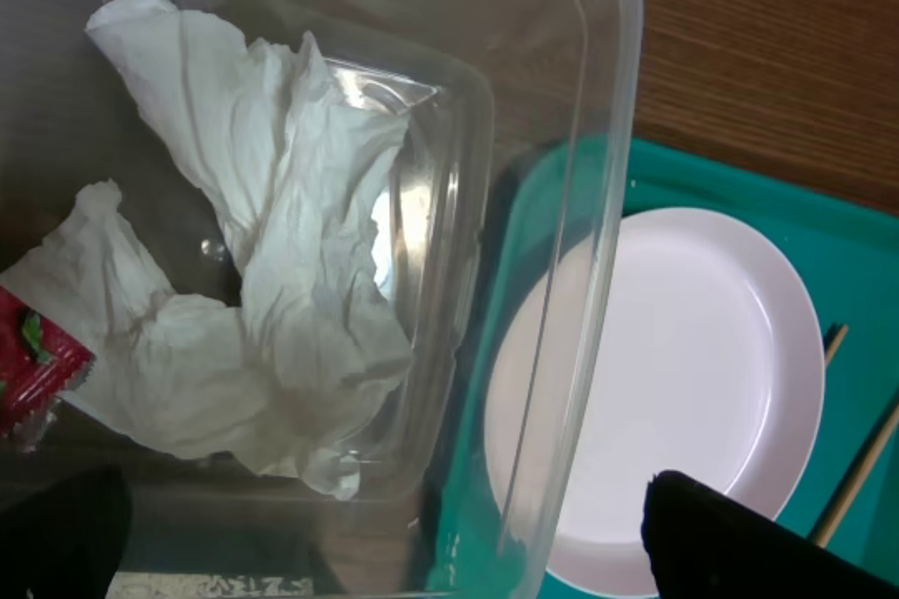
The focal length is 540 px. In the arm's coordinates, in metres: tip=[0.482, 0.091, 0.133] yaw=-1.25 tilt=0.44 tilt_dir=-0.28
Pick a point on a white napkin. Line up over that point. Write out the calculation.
White napkin: at (260, 380)
Spot straight below the gripper: (311, 364)
Offset right in the picture ≈ -0.018 m
Offset up in the picture ≈ -0.004 m
Picture right, in the arm's axes = (cos(yaw), sin(yaw)) = (cos(-1.25), sin(-1.25)) = (0.315, -0.949)
Picture up, in the arm's axes = (-sin(yaw), cos(yaw)) = (0.949, 0.315)
Move = offset right × picture right + offset up × picture up = -0.018 × (0.315, -0.949) + (-0.004) × (0.949, 0.315) = (-0.009, 0.016) m
Goal = tip + move = (0.482, 0.091) + (-0.009, 0.016) = (0.473, 0.107) m
Distance to move = √((-0.009)² + 0.016²) = 0.018 m
Lined up before moving (within 0.02 m)? 0.018 < 0.02, so yes
